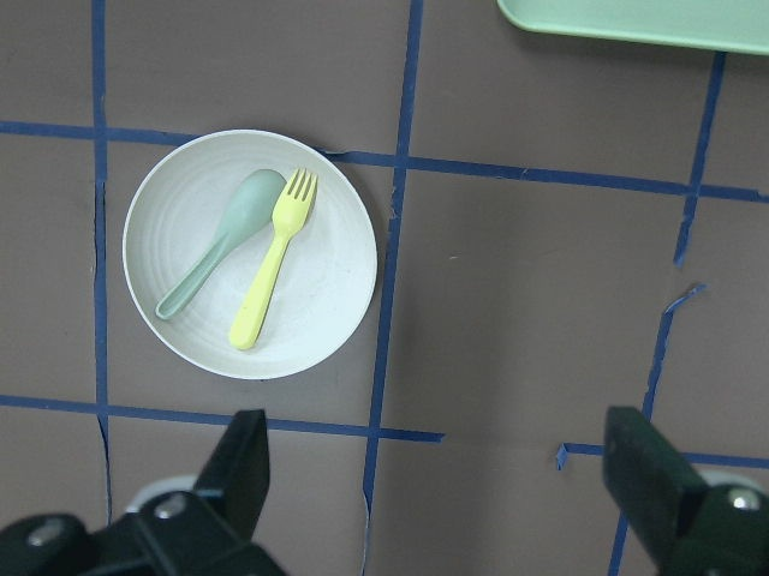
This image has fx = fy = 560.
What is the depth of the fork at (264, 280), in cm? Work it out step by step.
True span: about 15.6 cm
Edge pixels: (239, 349), (306, 171)
Apparent span = sqrt((306 - 239)^2 + (349 - 171)^2) = 190 px
Depth = focal length * true span / apparent span = 560 * 15.6 / 190 = 46.0 cm
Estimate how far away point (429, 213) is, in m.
0.456
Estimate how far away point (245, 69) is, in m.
0.431
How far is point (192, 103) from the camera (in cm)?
43.6
